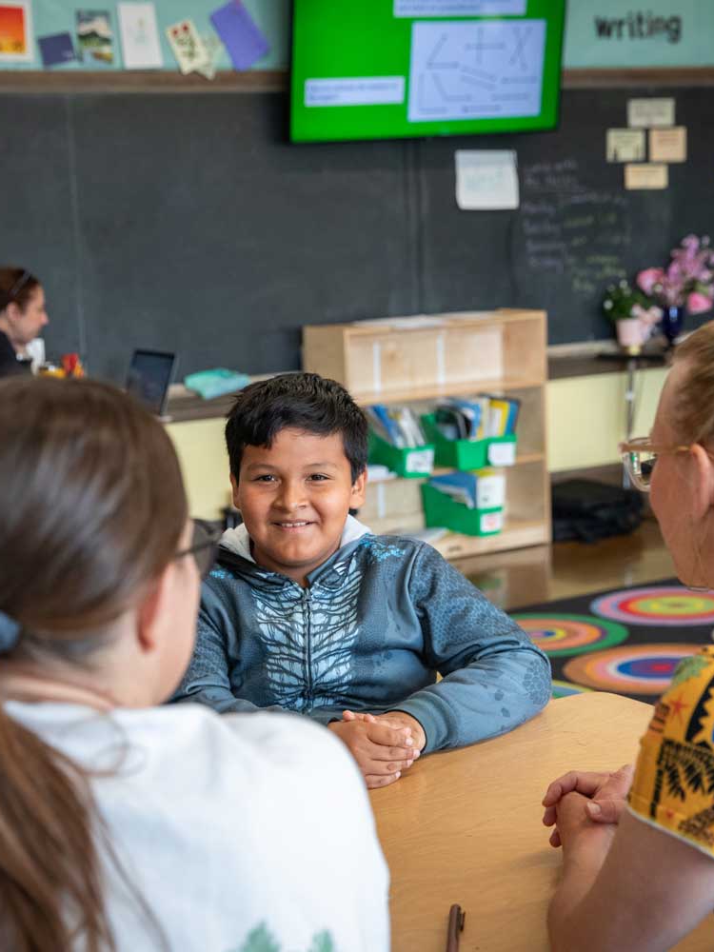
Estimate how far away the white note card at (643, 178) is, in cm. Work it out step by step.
Edges: (623, 176), (668, 176)
Actual span: about 20.4 cm
Span in pixels = 668 - 623 = 45 px
Focal length: about 1440 px
Distance from the camera = focal length * actual span / span in pixels = 1440 * 20.4 / 45 = 652.8 cm
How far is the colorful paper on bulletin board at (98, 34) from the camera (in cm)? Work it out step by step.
Edges: (95, 9), (95, 63)
Actual span: about 20.1 cm
Span in pixels = 63 - 9 = 54 px
Distance from the camera = focal length * actual span / span in pixels = 1440 * 20.1 / 54 = 536.0 cm
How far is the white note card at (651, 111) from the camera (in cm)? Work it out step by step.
Edges: (626, 113), (675, 113)
Actual span: about 22.2 cm
Span in pixels = 675 - 626 = 49 px
Distance from the camera = focal length * actual span / span in pixels = 1440 * 22.2 / 49 = 652.4 cm
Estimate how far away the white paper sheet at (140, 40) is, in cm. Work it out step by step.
Edges: (136, 2), (144, 69)
Actual span: about 25.3 cm
Span in pixels = sqrt((144 - 136)^2 + (69 - 2)^2) = 67 px
Distance from the camera = focal length * actual span / span in pixels = 1440 * 25.3 / 67 = 543.8 cm
